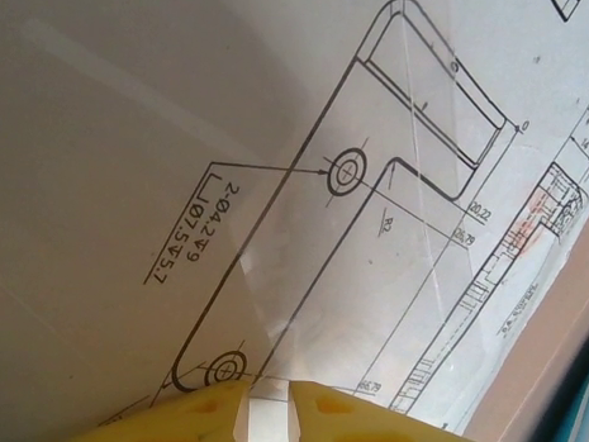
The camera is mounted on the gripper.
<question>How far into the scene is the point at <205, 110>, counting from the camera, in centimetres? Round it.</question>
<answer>6</answer>
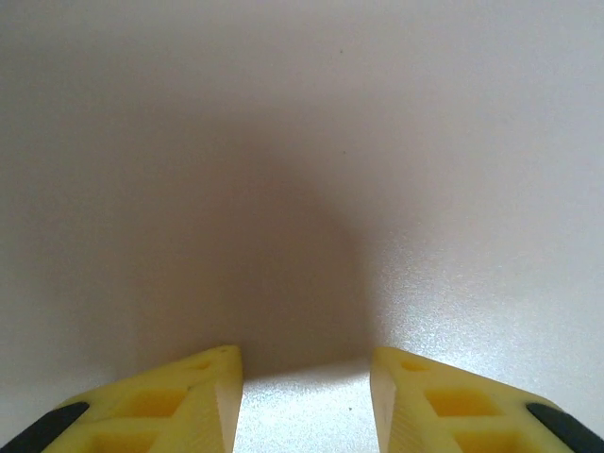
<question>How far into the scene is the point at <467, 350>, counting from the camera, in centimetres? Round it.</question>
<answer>10</answer>
